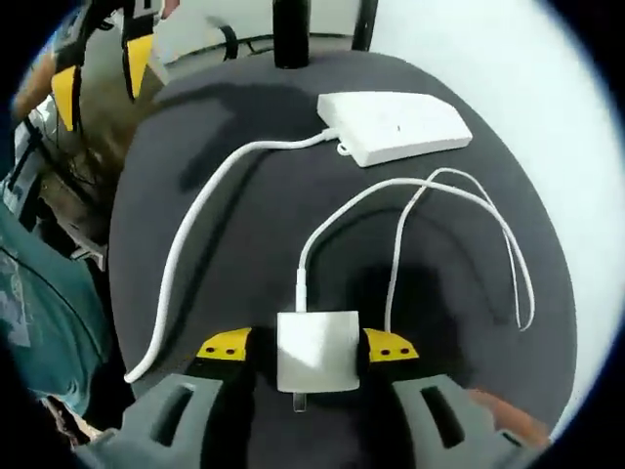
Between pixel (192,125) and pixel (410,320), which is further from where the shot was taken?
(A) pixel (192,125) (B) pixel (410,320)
(A)
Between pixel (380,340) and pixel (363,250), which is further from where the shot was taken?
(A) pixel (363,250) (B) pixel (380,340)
(A)
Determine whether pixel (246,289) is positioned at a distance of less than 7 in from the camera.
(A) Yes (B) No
(A)
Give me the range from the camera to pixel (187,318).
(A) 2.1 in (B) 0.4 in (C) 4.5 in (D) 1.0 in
(C)
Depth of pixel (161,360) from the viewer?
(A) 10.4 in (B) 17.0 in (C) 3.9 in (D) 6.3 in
(C)
